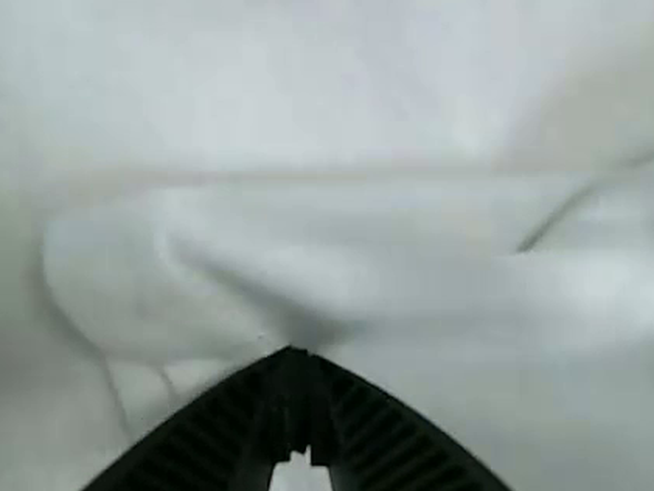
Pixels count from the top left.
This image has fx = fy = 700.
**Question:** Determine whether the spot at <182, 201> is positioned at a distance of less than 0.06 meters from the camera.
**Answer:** no

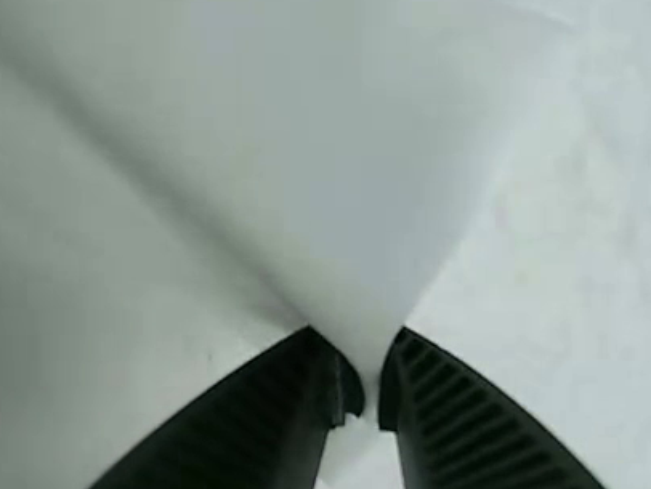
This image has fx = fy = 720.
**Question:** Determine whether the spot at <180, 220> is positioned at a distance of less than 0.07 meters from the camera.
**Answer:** no

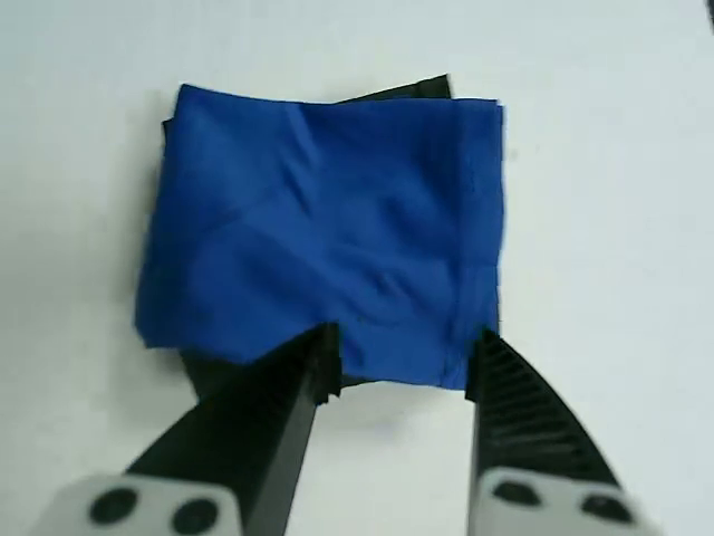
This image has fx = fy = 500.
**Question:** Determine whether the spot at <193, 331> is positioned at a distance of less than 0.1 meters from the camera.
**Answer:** no

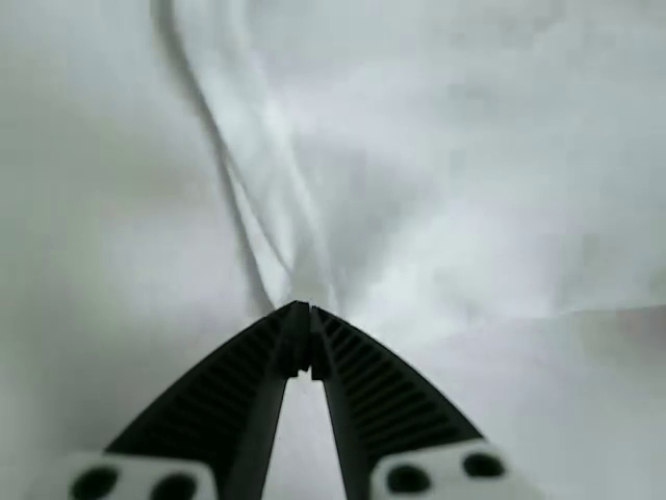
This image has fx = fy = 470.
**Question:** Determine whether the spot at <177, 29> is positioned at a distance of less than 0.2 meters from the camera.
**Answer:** yes

